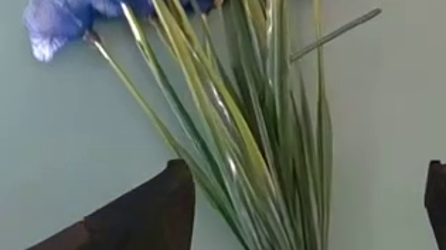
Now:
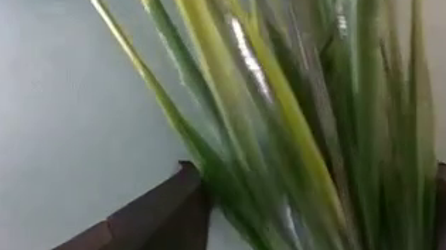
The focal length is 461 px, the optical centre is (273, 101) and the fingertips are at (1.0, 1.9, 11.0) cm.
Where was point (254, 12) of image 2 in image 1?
[218, 75]
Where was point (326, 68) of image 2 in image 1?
[261, 103]
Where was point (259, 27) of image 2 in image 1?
[223, 83]
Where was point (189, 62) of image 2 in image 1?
[179, 107]
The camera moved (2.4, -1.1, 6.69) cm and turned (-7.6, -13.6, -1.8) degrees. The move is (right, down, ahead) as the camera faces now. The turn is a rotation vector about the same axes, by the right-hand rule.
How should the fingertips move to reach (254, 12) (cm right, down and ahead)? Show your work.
Same point in image 1: (218, 75)
Lens distortion: small
With the camera's turn undone = (218, 75) rotated by (7.6, 13.6, 1.8) degrees = (330, 13)
Parallax in x = 330 - 254 = 76 px
Pixels from centre = 330 - 273 = 57 px
Depth = (focal length · move right - pixels from centre · move ahead) / parallax = (461 · 2.4 - 57 · 6.69) / 76 = (1106.4 - 381.33) / 76 = 725.07 / 76 = 9.5 cm
Right of the camera = (x - centre x) · depth / focal length = (254 - 273) · 9.5 / 461 = -0.4 cm
Down from the camera = (y - centre y) · depth / focal length = (12 - 101) · 9.5 / 461 = -1.8 cm
From the fingertips = (right, down, depth) - fingertips = (-0.4, -1.8, 9.5) - (1.0, 1.9, 11.0) = (-1.4, -3.7, -1.5) cm
Would the fingertips close on that exact spot? no
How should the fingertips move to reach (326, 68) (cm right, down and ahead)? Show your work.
Same point in image 1: (261, 103)
Lens distortion: small
With the camera's turn undone = (261, 103) rotated by (7.6, 13.6, 1.8) degrees = (373, 42)
Parallax in x = 373 - 326 = 47 px
Pixels from centre = 373 - 273 = 100 px
Depth = (focal length · move right - pixels from centre · move ahead) / parallax = (461 · 2.4 - 100 · 6.69) / 47 = (1106.4 - 669) / 47 = 437.4 / 47 = 9.3 cm
Right of the camera = (x - centre x) · depth / focal length = (326 - 273) · 9.3 / 461 = 1.1 cm
Down from the camera = (y - centre y) · depth / focal length = (68 - 101) · 9.3 / 461 = -0.7 cm
From the fingertips = (right, down, depth) - fingertips = (1.1, -0.7, 9.3) - (1.0, 1.9, 11.0) = (0.1, -2.6, -1.7) cm
Would the fingertips close on that exact spot? no
